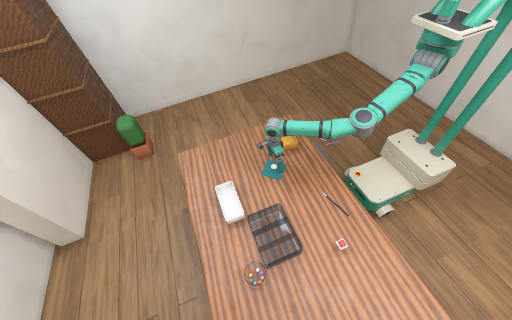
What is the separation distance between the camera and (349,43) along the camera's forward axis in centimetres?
345.1

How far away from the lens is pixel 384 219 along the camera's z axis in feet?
5.986

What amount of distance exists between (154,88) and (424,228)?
10.569 ft

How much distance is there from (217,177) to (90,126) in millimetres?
1774

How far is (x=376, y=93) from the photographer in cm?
284.1

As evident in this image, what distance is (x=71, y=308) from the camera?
5.408 ft

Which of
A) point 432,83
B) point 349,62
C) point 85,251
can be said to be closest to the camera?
point 85,251

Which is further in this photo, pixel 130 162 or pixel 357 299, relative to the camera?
pixel 130 162

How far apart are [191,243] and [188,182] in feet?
2.581

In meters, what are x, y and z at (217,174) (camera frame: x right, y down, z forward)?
(-0.233, 0.088, 1.347)

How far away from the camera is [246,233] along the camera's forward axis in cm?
110.0

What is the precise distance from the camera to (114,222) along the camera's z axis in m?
2.062

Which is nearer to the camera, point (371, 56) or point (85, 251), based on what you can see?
point (85, 251)

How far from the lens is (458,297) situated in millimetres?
1456

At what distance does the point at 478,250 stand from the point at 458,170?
0.740 meters

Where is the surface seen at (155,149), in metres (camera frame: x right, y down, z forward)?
(-1.178, -0.123, 2.612)

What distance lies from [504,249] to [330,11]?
310.9cm

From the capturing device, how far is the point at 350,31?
10.978 ft

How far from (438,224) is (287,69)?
2695 millimetres

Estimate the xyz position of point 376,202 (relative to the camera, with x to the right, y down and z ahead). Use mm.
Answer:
(917, 323, 1696)

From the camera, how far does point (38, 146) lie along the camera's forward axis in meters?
1.858

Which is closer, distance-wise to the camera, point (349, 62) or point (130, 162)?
point (130, 162)

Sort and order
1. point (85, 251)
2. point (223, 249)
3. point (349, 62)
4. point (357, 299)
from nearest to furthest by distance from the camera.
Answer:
1. point (357, 299)
2. point (223, 249)
3. point (85, 251)
4. point (349, 62)
